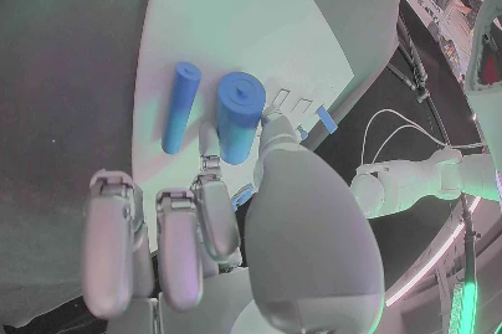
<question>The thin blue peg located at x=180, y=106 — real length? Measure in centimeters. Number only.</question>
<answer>5</answer>
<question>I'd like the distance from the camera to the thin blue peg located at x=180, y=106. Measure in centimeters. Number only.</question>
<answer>8</answer>
